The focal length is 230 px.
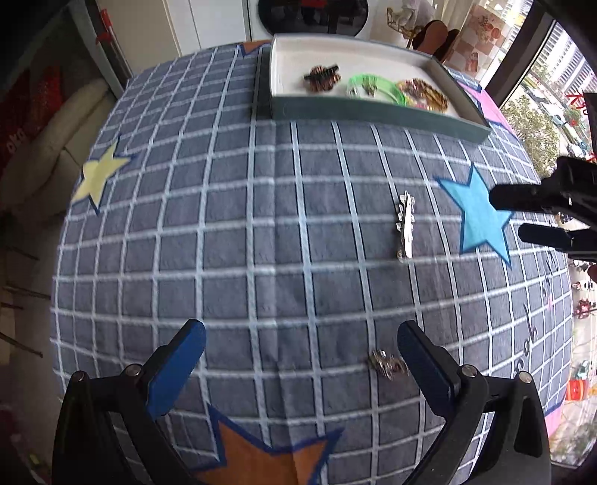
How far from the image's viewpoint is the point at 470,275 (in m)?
0.17

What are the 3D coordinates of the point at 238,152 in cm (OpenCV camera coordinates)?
(-6.1, -10.1, 20.3)

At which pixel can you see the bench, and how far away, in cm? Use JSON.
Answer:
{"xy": [231, 208], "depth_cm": 18.6}

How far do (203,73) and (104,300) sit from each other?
1.134 ft

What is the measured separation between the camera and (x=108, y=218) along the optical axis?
18.2cm

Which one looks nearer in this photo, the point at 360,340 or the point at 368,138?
the point at 360,340

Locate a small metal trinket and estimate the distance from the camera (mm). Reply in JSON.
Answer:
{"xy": [386, 365], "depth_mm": 153}

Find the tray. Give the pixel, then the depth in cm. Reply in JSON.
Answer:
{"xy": [373, 111], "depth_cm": 20.1}

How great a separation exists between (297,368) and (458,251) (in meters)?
0.17

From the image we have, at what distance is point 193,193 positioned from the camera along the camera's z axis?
19.0cm

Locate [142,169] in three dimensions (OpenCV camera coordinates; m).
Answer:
(-0.176, -0.095, 0.199)

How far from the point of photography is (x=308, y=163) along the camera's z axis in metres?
0.20

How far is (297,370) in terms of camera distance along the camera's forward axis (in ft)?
0.50

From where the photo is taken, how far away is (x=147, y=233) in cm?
17.9

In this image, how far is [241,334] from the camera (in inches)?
6.21

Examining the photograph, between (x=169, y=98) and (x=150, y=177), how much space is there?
0.16 m

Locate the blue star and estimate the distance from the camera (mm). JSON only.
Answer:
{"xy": [479, 216], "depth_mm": 193}

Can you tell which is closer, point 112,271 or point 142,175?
point 112,271

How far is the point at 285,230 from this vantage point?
181 millimetres

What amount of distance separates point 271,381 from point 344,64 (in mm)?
406

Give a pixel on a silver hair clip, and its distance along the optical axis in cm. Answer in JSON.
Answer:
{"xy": [406, 223], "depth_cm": 18.1}
